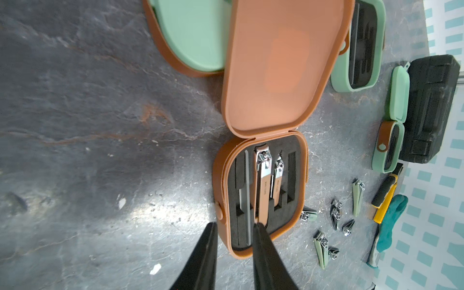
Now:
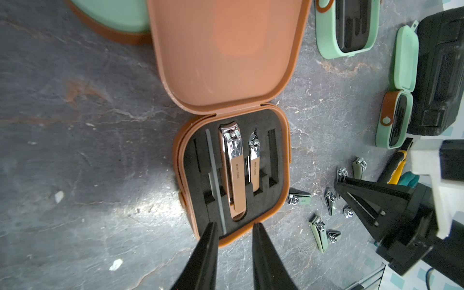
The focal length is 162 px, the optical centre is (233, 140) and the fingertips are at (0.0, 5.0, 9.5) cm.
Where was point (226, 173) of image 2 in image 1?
[256, 189]
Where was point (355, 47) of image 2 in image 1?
[361, 84]
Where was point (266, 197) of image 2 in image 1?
[284, 213]
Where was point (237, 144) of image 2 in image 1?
[268, 164]
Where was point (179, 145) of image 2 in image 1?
[225, 163]
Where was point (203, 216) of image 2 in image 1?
[233, 228]
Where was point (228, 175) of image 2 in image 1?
[257, 191]
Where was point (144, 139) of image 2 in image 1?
[193, 155]
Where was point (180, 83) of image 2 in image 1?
[235, 112]
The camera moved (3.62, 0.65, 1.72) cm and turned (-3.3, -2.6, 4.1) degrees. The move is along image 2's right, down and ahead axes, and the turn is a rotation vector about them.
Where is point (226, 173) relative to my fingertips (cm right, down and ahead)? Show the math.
Same point in image 1: (256, 189)
Lens distortion: small
Corrected for the turn = (256, 189) rotated by (3.3, 2.6, -4.1) degrees = (266, 177)
Disparity in x = 266 - 226 = 40 px
Pixels from centre = 266 - 233 = 33 px
Depth = (focal length * move right - pixels from centre * move ahead) / disparity = (162 * 3.62 - 33 * 1.72) / 40 = (586.44 - 56.76) / 40 = 529.68 / 40 = 13.2 cm
Right of the camera: about -0.6 cm
Down from the camera: about 2.4 cm
Offset = (right, down, depth) - fingertips = (-0.6, 2.4, 13.2) - (0.0, 5.0, 9.5) = (-0.6, -2.6, 3.7) cm
Is that point where the fingertips would close? no
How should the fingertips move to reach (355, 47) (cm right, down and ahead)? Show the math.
Same point in image 1: (361, 84)
Lens distortion: small
Corrected for the turn = (361, 84) rotated by (3.3, 2.6, -4.1) degrees = (372, 61)
Disparity in x = 372 - 355 = 17 px
Pixels from centre = 372 - 233 = 139 px
Depth = (focal length * move right - pixels from centre * move ahead) / disparity = (162 * 3.62 - 139 * 1.72) / 17 = (586.44 - 239.08) / 17 = 347.36 / 17 = 20.4 cm
Right of the camera: about 15.4 cm
Down from the camera: about -11.0 cm
Offset = (right, down, depth) - fingertips = (15.4, -11.0, 20.4) - (0.0, 5.0, 9.5) = (15.4, -16.0, 10.9) cm
Is that point where the fingertips would close? no
